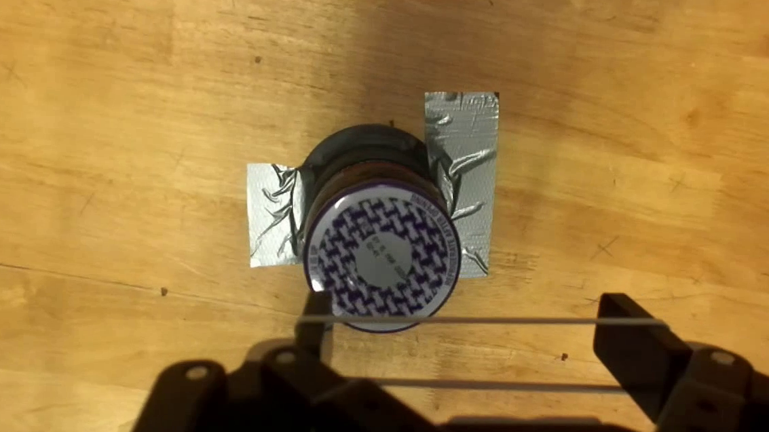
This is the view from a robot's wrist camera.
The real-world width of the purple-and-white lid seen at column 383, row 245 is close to 6.3 cm.
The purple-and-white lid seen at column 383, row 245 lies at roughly 20.4 cm from the camera.
